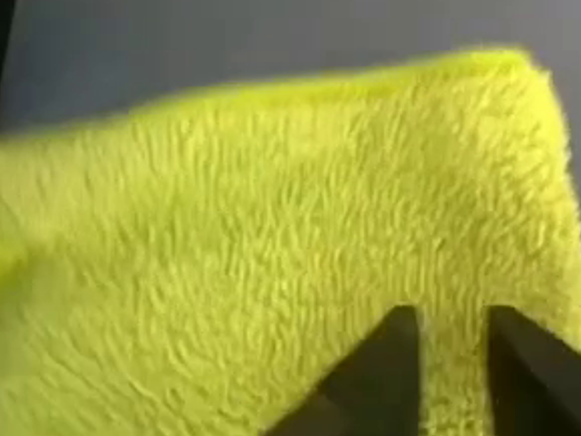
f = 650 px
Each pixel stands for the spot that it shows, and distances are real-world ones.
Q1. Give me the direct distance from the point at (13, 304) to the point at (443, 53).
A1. Approximately 89 millimetres

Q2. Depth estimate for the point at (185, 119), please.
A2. Approximately 121 millimetres

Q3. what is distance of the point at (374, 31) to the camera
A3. Approximately 126 millimetres

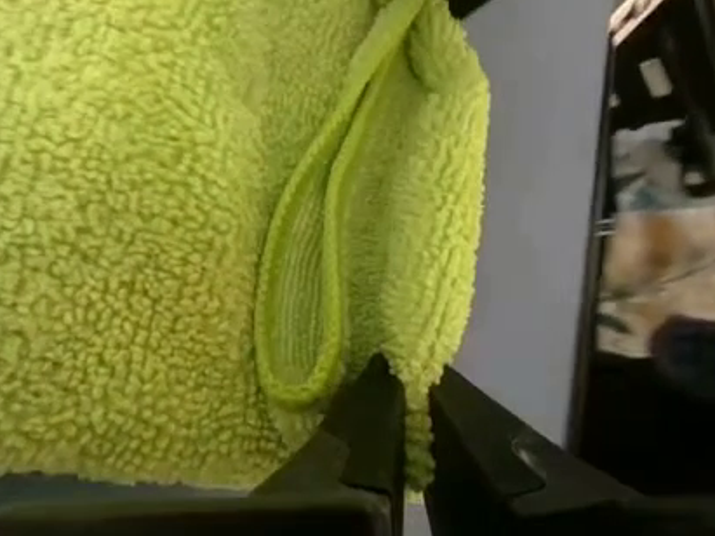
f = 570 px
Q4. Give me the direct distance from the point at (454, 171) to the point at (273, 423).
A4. Approximately 58 millimetres

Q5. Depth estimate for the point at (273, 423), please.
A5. Approximately 102 millimetres

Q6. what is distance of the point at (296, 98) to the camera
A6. Approximately 104 millimetres

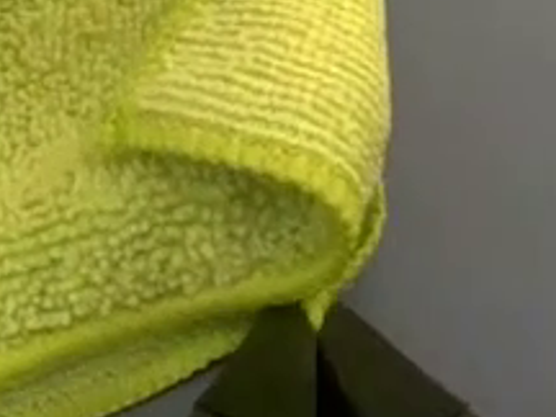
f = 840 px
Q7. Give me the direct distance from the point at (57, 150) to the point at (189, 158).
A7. Approximately 20 millimetres

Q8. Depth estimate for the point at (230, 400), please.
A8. Approximately 76 millimetres

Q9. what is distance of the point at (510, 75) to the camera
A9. Approximately 149 millimetres

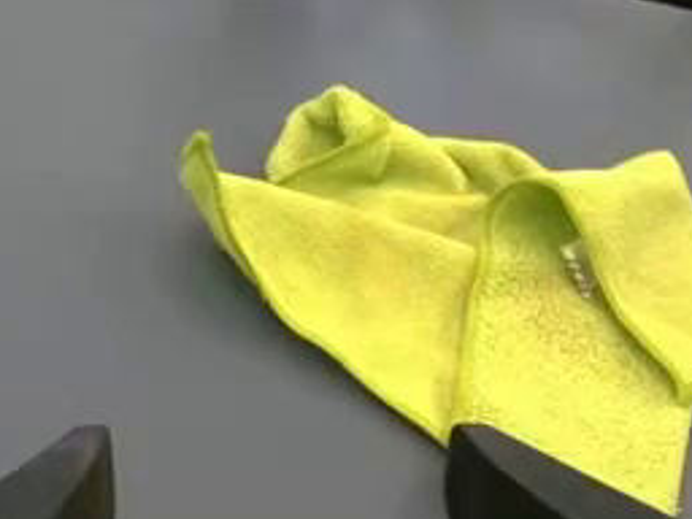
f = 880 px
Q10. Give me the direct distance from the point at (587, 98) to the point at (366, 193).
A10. Approximately 242 millimetres

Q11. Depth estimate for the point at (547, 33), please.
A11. Approximately 653 millimetres

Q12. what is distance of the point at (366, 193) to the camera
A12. Approximately 388 millimetres

